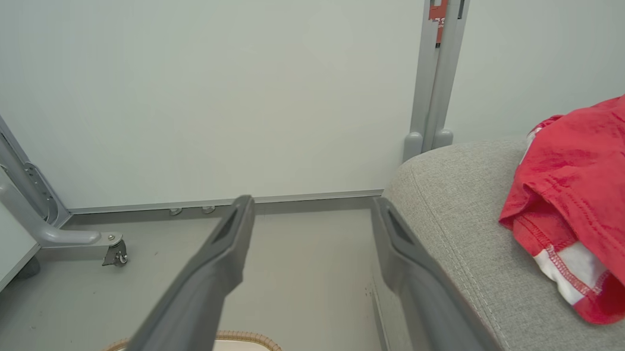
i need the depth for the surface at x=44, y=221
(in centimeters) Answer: 71.7 cm.
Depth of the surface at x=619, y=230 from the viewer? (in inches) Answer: 7.5 in.
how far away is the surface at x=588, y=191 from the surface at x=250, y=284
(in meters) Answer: 0.630 m.
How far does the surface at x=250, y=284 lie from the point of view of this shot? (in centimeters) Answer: 67.1 cm.
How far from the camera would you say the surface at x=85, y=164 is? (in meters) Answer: 0.762 m.
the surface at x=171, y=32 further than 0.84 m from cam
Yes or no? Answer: No.
